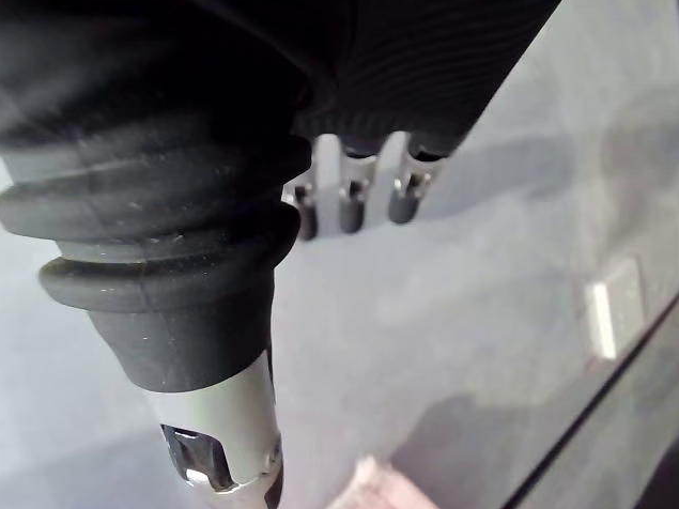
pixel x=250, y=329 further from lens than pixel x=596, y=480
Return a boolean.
False
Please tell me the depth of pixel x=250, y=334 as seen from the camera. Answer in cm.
Approximately 6.7 cm
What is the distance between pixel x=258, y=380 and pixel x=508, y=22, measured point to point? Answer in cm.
Approximately 9.1 cm
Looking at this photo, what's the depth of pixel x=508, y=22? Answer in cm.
Approximately 6.5 cm
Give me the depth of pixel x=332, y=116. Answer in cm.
Approximately 8.3 cm
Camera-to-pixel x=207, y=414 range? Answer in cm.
Approximately 6.9 cm
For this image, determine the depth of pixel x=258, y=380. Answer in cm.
Approximately 7.5 cm
